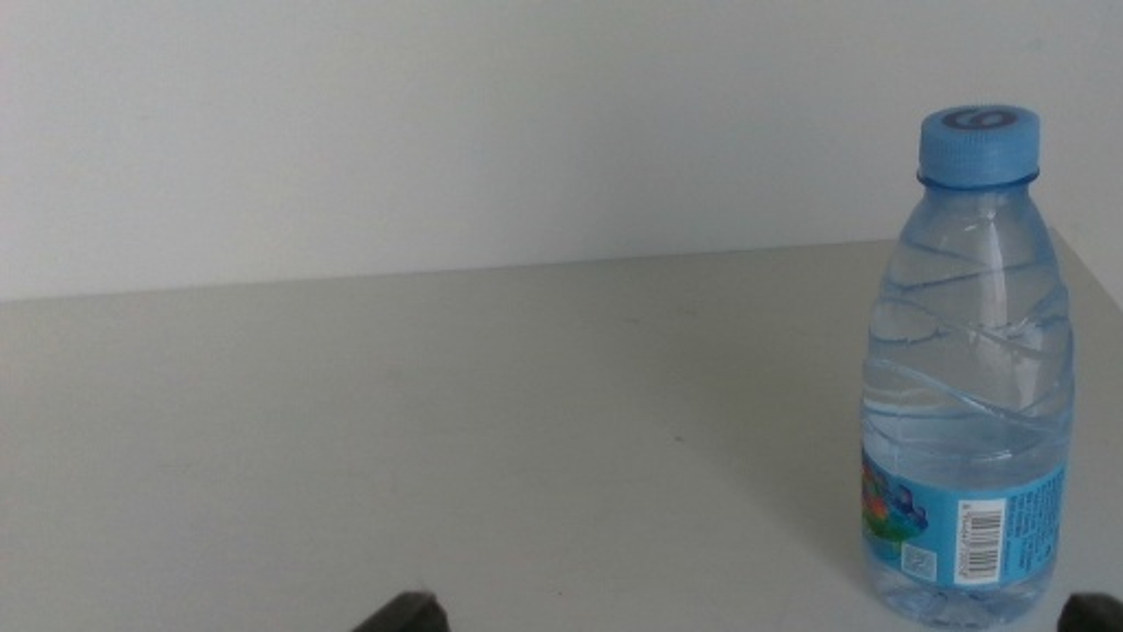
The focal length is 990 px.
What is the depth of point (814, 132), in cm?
59.6
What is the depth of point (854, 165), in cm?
60.7
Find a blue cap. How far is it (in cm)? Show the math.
Position in the image: (979, 143)
Opposite edges: (920, 147), (1040, 147)
Size in pixels = 1040 - 920 = 120 px
Actual size ≈ 3.2 cm
Depth = focal length * actual size / size in pixels = 990 * 3.2 / 120 = 26.4 cm
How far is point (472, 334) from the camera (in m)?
0.560
